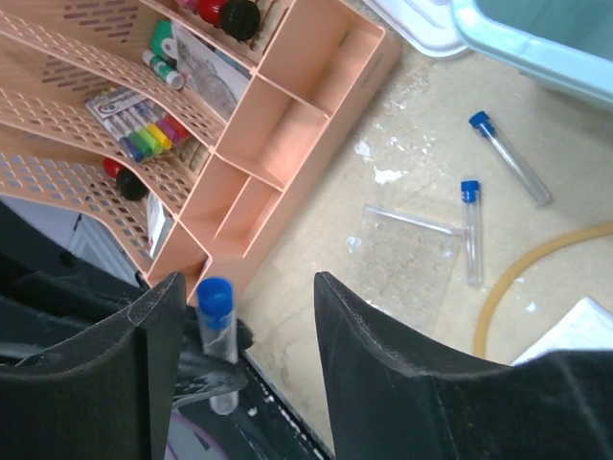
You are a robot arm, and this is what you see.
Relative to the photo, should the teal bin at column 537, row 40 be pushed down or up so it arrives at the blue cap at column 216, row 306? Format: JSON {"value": "down"}
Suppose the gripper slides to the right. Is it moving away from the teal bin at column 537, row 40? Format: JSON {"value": false}
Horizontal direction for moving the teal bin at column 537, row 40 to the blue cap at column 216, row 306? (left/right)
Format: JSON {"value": "left"}
